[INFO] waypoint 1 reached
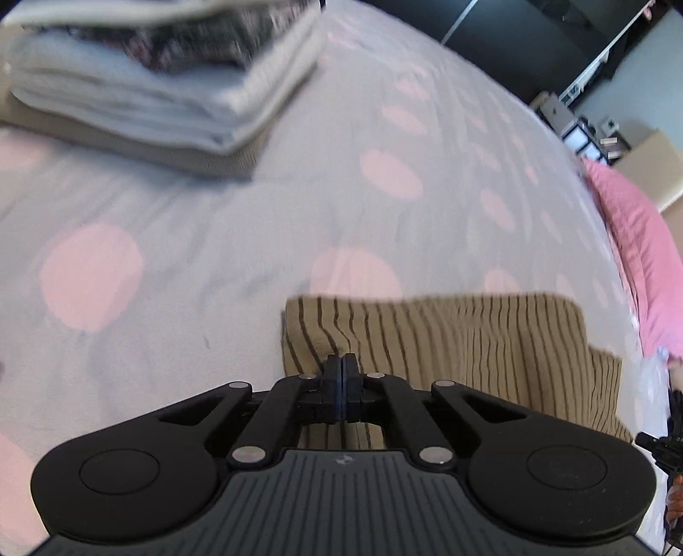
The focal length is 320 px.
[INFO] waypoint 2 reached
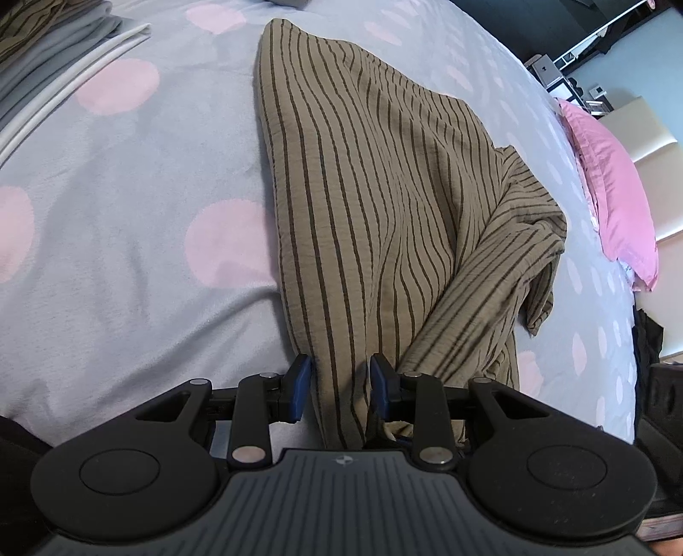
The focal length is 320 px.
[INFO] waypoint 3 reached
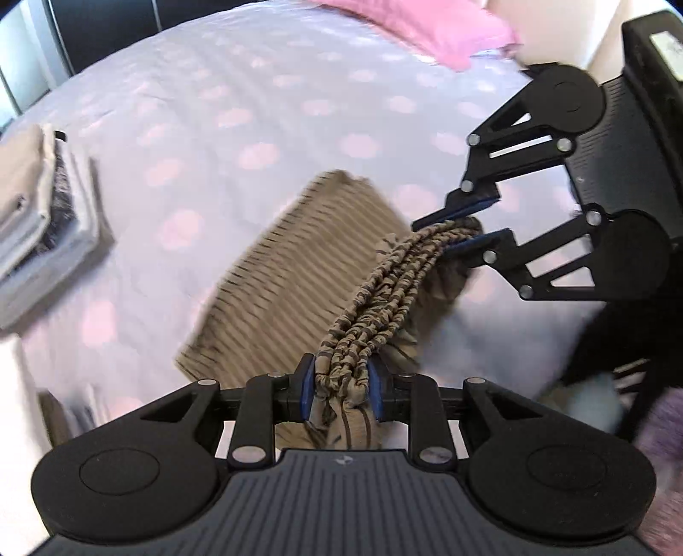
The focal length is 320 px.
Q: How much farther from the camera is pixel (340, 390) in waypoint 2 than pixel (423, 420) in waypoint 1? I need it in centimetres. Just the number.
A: 7.8
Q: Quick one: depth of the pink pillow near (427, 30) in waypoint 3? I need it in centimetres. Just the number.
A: 64.3
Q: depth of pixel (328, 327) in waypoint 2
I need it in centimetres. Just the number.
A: 15.9
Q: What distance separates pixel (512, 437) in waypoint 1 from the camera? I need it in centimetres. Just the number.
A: 6.3
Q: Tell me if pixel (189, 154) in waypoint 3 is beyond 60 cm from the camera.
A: No.
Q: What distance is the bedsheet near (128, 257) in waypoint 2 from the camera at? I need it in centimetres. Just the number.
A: 14.2
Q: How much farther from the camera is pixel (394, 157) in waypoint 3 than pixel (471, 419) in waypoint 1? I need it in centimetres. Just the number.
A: 41.1
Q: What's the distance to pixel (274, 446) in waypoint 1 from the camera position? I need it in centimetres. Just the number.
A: 6.6
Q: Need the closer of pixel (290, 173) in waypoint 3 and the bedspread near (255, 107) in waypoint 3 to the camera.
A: pixel (290, 173) in waypoint 3
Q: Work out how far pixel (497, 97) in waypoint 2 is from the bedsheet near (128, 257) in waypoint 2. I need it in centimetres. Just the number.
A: 72.6
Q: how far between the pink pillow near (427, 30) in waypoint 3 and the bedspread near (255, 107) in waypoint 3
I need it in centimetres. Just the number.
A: 57.3
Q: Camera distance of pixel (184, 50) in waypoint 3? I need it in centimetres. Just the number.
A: 63.5
